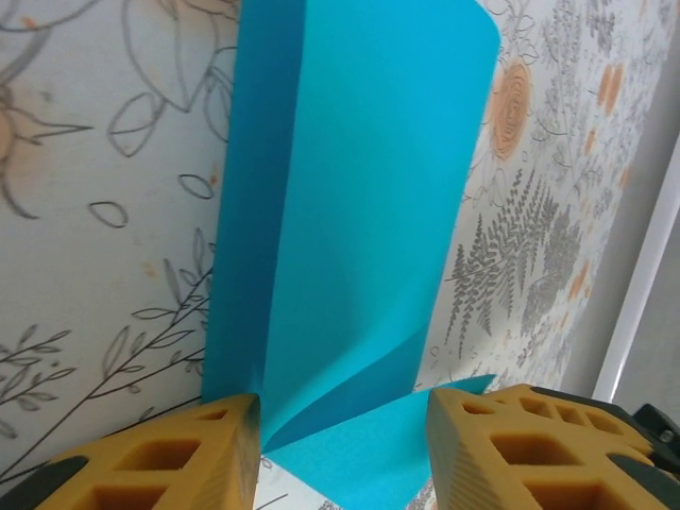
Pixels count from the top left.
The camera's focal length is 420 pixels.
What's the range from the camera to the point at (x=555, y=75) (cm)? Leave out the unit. 20.9
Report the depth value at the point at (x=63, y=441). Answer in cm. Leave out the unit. 6.9
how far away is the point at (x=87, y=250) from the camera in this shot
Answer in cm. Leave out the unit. 6.4
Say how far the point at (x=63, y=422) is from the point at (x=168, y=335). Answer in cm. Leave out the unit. 2.1
